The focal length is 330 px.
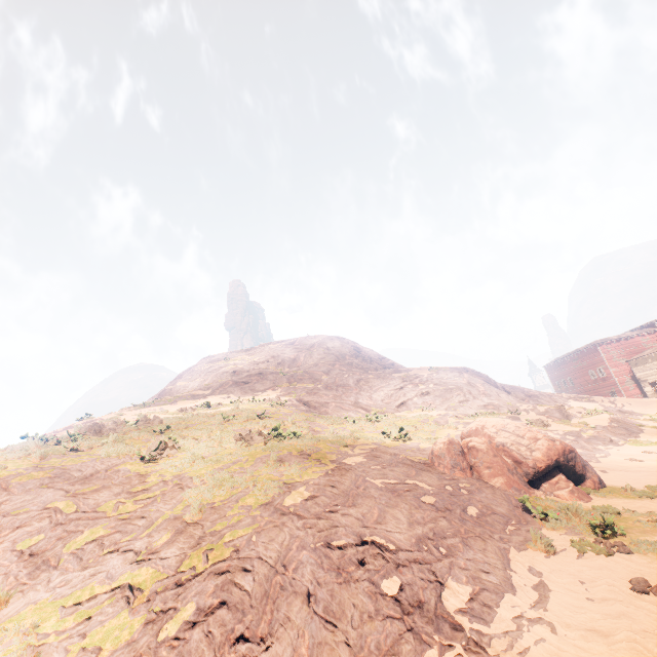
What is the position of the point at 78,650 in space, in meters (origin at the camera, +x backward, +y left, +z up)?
(-4.45, 3.38, -4.36)

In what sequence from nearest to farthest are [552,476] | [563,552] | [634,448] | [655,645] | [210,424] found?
[655,645]
[563,552]
[552,476]
[210,424]
[634,448]

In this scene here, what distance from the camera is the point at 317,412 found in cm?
2509

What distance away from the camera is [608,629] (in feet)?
16.1

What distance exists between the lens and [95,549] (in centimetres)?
626

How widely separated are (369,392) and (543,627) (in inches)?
1067

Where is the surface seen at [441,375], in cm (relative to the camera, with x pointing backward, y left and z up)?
(-3534, -1220, -503)

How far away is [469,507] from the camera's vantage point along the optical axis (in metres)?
8.37

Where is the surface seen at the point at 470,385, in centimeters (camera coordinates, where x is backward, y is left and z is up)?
(-3198, -1384, -555)

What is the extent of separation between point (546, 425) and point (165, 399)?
30.4 metres

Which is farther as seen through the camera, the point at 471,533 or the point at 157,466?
the point at 157,466

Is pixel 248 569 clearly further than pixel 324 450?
No

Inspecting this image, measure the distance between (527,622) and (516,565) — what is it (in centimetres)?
161

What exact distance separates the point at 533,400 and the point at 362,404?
904 inches

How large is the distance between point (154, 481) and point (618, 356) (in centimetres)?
6989

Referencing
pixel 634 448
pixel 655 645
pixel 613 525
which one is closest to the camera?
pixel 655 645

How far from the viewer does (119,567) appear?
578cm

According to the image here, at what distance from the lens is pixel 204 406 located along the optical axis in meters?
23.8

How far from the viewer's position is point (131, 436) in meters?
12.3

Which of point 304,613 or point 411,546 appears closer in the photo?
point 304,613

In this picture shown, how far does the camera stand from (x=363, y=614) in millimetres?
5086

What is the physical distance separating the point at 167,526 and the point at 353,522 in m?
3.86

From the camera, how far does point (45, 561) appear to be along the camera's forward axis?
6070 mm
